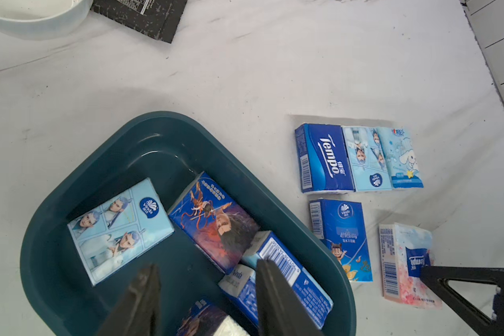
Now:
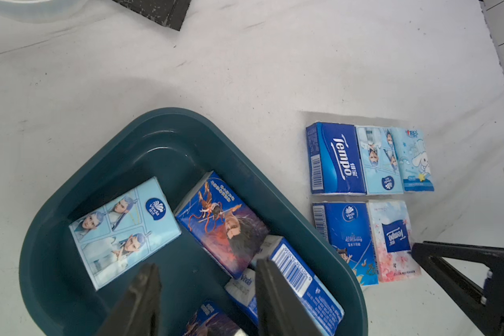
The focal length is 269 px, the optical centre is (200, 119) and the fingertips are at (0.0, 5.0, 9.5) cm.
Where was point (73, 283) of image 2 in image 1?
[72, 279]
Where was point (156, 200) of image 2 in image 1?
[149, 199]
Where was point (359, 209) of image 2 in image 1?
[354, 207]
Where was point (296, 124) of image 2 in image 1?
[285, 127]
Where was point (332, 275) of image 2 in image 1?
[321, 268]
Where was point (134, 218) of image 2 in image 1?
[129, 216]
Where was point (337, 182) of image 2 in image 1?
[325, 180]
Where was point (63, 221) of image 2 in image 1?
[62, 220]
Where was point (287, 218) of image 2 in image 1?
[276, 215]
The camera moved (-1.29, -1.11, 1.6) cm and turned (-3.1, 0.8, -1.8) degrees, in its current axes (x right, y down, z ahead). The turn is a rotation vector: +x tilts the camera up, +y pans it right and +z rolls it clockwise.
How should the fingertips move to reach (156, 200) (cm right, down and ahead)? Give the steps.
Same point in image 1: (149, 199)
Lens distortion: small
Corrected for the turn = (149, 199) rotated by (3.1, -0.8, 1.8) degrees = (144, 182)
Parallax in y = 182 - 200 = -18 px
Pixels from centre = 182 - 119 = 63 px
Depth = (focal length * move down - pixels from centre * move ahead) / parallax = (269 * (-1.11) - 63 * 1.6) / (-18) = (-298.59 - 100.8) / (-18) = -399.39 / (-18) = 22.2 cm
Right of the camera: about -3.7 cm
Down from the camera: about 6.3 cm
Offset = (right, down, depth) - fingertips = (-3.7, 6.3, 22.2) - (0.0, 5.0, 9.5) = (-3.7, 1.3, 12.7) cm
Between the fingers? no
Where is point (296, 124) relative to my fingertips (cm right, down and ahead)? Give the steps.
Same point in image 1: (285, 127)
Lens distortion: small
Corrected for the turn = (285, 127) rotated by (3.1, -0.8, 1.8) degrees = (281, 115)
Parallax in x = 281 - 296 = -15 px
Pixels from centre = 281 - 200 = 81 px
Depth = (focal length * move right - pixels from centre * move ahead) / parallax = (269 * (-1.29) - 81 * 1.6) / (-15) = (-347.01 - 129.6) / (-15) = -476.61 / (-15) = 31.8 cm
Right of the camera = (x - centre x) * depth / focal length = (296 - 200) * 31.8 / 269 = 11.3 cm
Down from the camera = (y - centre y) * depth / focal length = (124 - 119) * 31.8 / 269 = 0.6 cm
Offset = (right, down, depth) - fingertips = (11.3, 0.6, 31.8) - (0.0, 5.0, 9.5) = (11.3, -4.4, 22.3) cm
Between the fingers? no
